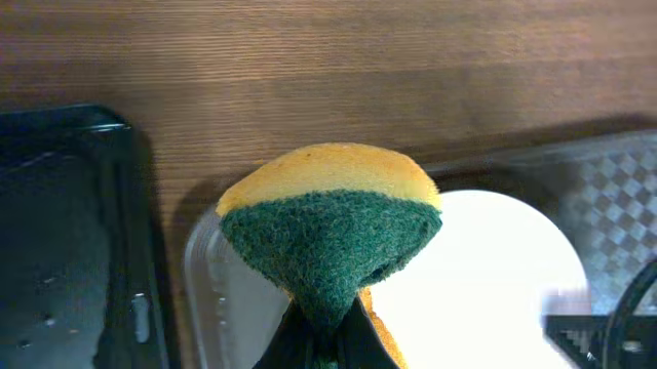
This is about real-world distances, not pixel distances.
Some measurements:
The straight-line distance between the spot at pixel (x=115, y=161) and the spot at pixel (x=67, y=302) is 10.6 cm.
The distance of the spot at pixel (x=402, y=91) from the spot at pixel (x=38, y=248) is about 28.8 cm.
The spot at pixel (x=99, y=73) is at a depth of 23.8 cm.
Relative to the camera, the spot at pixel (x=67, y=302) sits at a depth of 23.5 cm.
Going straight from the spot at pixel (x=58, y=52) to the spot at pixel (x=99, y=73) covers 3.1 cm.
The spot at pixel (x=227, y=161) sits 24.5 cm from the camera.
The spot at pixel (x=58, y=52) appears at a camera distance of 23.6 cm.
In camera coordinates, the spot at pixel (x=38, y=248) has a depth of 23.3 cm.
